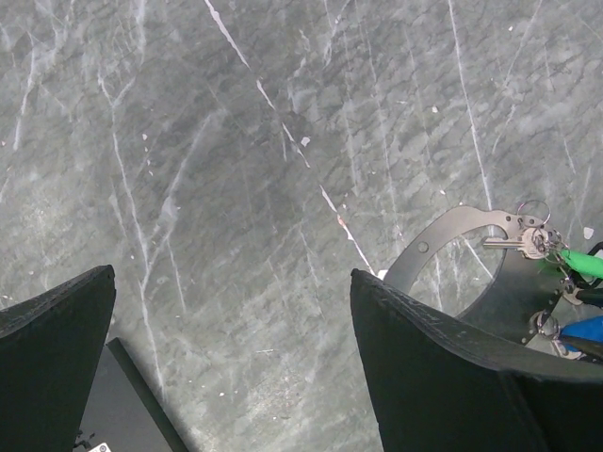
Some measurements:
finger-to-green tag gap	0.316 m
